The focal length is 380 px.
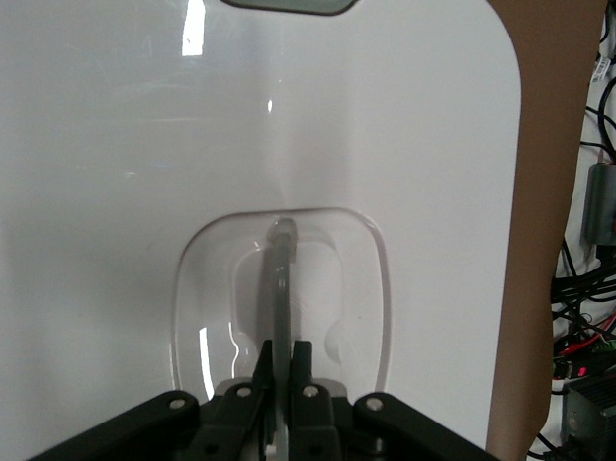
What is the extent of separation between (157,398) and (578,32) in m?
0.49

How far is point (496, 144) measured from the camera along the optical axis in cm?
17.2

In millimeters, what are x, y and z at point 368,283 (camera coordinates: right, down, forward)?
(27, 24, 171)

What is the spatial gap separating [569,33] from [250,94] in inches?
15.77

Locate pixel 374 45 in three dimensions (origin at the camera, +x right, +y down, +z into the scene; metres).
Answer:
(0.026, -0.074, 0.152)

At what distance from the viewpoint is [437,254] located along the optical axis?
0.582ft

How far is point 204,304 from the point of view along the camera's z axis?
6.07 inches

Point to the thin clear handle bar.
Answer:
(280, 288)

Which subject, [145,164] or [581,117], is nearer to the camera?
[145,164]

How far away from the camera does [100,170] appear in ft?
0.44

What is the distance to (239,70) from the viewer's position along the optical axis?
146 mm

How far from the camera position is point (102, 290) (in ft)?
0.47

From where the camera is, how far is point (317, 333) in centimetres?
16.9

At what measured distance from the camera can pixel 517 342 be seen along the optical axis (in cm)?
45.9

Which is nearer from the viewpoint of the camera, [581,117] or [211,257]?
[211,257]

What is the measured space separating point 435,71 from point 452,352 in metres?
0.13

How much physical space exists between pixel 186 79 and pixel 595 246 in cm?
52.0

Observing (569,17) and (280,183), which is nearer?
(280,183)
